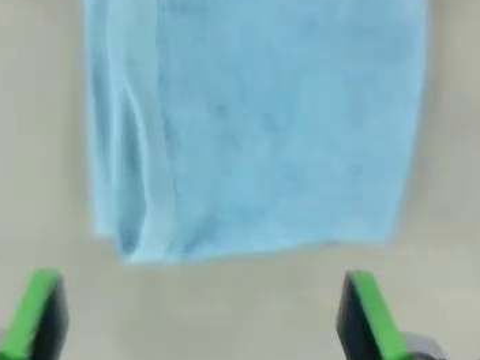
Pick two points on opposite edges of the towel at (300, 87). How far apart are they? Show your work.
Physical size ≈ 19.1 cm
Edge pixels: (89, 87), (422, 87)
Apparent size = 422 - 89 = 333 px
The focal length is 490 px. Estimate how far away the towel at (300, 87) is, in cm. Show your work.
Distance from the camera = focal length * physical size / apparent size = 490 * 19.1 / 333 = 28.1 cm
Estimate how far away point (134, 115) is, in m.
0.270
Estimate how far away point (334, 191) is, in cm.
29.7
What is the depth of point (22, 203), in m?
0.291
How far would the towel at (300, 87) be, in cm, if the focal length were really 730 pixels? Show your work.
Distance from the camera = focal length * physical size / apparent size = 730 * 19.1 / 333 = 41.9 cm
